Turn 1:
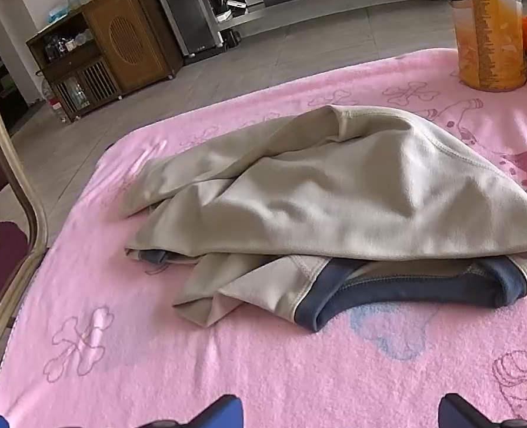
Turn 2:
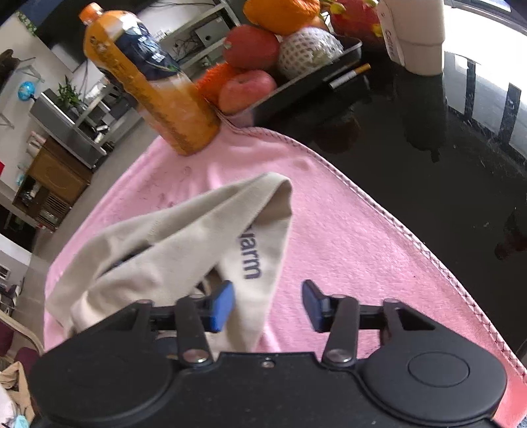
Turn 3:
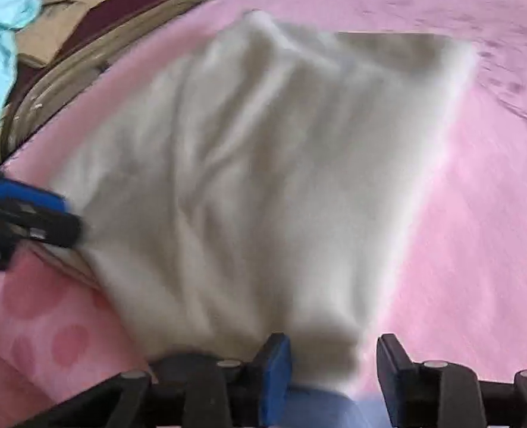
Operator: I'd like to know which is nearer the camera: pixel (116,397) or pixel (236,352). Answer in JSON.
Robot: {"estimate": "pixel (116,397)"}
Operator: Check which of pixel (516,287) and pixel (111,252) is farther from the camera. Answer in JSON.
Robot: {"estimate": "pixel (111,252)"}
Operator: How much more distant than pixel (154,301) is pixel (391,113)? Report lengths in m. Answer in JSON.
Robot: {"estimate_m": 0.033}
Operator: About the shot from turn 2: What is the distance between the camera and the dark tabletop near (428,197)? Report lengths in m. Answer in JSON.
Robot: {"estimate_m": 0.177}
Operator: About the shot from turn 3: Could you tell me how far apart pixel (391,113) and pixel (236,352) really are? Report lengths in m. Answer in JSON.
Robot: {"estimate_m": 0.148}
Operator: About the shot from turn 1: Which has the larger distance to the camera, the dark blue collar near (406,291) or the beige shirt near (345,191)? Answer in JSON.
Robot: {"estimate": "beige shirt"}
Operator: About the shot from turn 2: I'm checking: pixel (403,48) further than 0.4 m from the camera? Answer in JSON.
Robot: {"estimate": false}
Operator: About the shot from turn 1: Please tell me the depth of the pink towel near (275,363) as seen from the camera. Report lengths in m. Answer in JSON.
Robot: {"estimate_m": 0.291}
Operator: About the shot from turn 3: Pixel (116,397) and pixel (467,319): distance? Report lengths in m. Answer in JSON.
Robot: {"estimate_m": 0.156}
